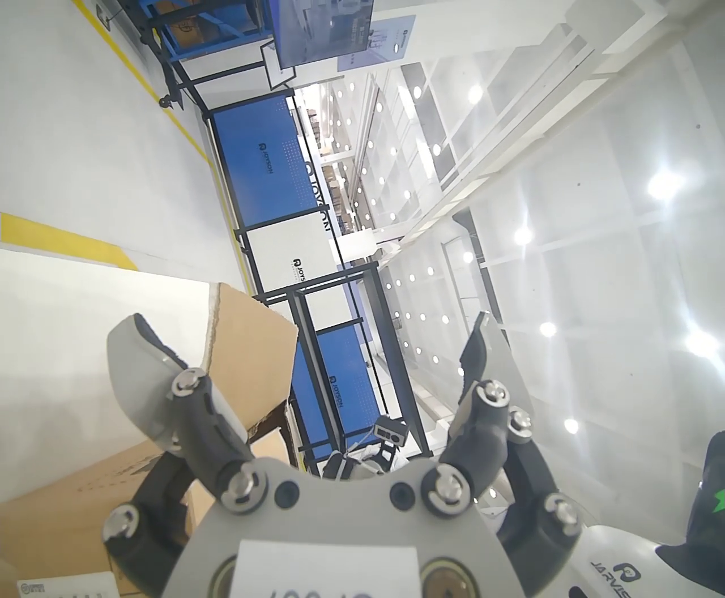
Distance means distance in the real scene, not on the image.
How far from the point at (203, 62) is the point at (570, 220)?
about 5.33 meters
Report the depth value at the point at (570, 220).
about 4.14 meters
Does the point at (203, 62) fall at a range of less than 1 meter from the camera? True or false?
false
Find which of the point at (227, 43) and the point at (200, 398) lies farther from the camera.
the point at (227, 43)
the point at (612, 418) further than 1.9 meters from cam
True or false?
true
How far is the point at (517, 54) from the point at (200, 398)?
about 5.98 meters
